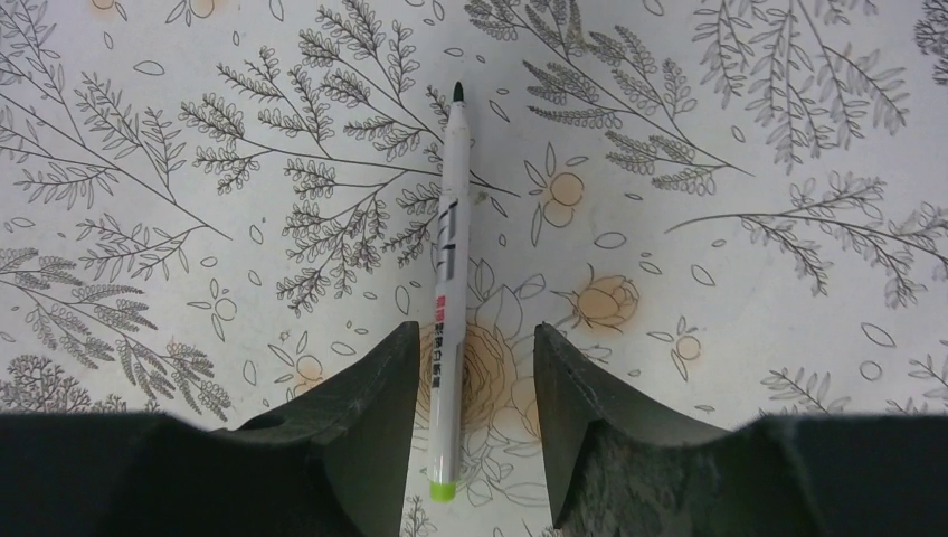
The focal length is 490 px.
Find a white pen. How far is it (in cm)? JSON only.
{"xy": [452, 204], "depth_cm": 15.6}
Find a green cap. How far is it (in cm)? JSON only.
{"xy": [443, 489], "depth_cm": 15.8}
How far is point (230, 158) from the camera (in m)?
0.167
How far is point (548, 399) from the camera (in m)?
0.111
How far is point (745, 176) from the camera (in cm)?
14.9
